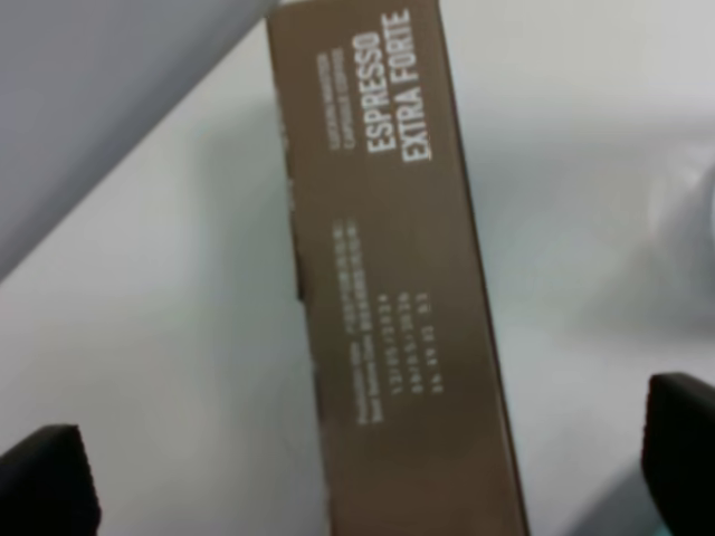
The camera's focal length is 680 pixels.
Q1. what is distance of the spot at pixel [702, 242] to the camera
(A) 94 millimetres
(B) 52 millimetres
(C) 303 millimetres
(D) 169 millimetres
A1. D

Q2. Between the spot at pixel [702, 242] and the box at [397, 290], how far is it?
(A) 94 millimetres
(B) 133 millimetres
A2. A

Q3. How much distance lies between the spot at pixel [417, 227] and the spot at pixel [675, 83], point to point?
(A) 100 millimetres
(B) 65 millimetres
(C) 153 millimetres
A3. A

Q4. Tell me the distance from the viewpoint to the box at [397, 290].
(A) 117 millimetres
(B) 263 millimetres
(C) 78 millimetres
(D) 175 millimetres
A4. A

Q5. Tell me which of the spot at pixel [475, 175] and the spot at pixel [417, 227] sits nearer to the lens.
(A) the spot at pixel [475, 175]
(B) the spot at pixel [417, 227]
A5. B

